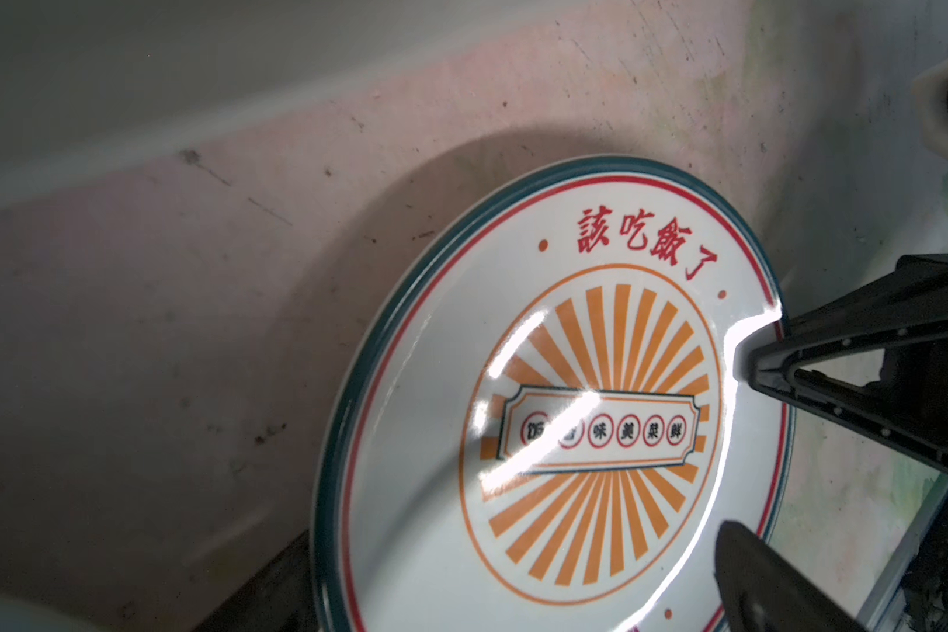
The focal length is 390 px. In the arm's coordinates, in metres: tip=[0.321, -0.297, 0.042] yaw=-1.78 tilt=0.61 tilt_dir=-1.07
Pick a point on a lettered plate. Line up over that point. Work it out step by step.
Lettered plate: pixel (554, 438)
Where the gripper would land: (478, 493)
Offset right in the image ≈ 0.028 m
Offset up in the image ≈ 0.010 m
Image right, in the arm's axes = (cos(yaw), sin(yaw)) = (cos(-1.78), sin(-1.78)) = (-0.208, -0.978)
Image up, in the arm's axes = (-sin(yaw), cos(yaw)) = (0.978, -0.208)
Move = offset right × image right + offset up × image up = 0.028 × (-0.208, -0.978) + 0.010 × (0.978, -0.208) = (0.004, -0.029) m
New position = tip + move = (0.321, -0.297) + (0.004, -0.029) = (0.325, -0.326) m
Length of the move = √(0.004² + (-0.029)²) = 0.029 m
Lined up before moving (within 0.02 m)? 0.029 ≥ 0.02, so no
